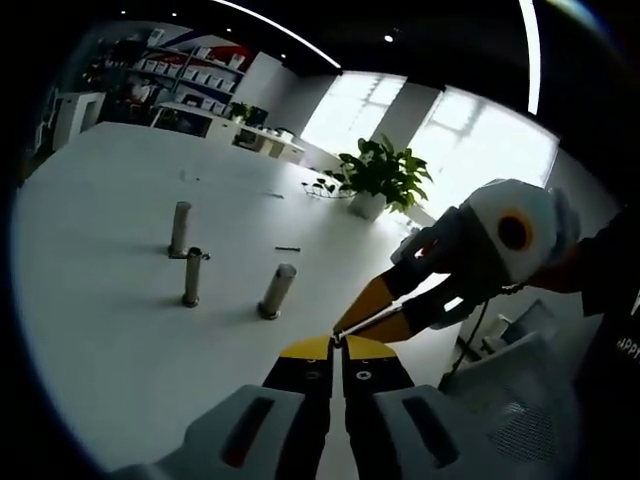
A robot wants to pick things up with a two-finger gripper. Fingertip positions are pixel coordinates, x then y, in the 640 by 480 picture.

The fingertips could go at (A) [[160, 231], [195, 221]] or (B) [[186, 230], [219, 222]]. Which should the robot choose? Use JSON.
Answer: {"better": "A", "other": "finger_hits_object"}

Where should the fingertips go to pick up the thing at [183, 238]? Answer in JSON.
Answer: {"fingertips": [[164, 225], [196, 230]]}

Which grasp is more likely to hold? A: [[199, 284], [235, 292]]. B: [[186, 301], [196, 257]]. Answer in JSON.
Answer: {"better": "B", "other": "finger_hits_object"}

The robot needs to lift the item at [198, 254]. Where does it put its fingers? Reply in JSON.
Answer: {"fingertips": [[173, 274], [217, 280]]}

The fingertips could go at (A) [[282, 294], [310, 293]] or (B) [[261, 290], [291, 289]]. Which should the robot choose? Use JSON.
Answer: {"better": "B", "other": "finger_hits_object"}

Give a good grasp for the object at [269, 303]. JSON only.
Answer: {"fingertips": [[254, 278], [301, 302]]}

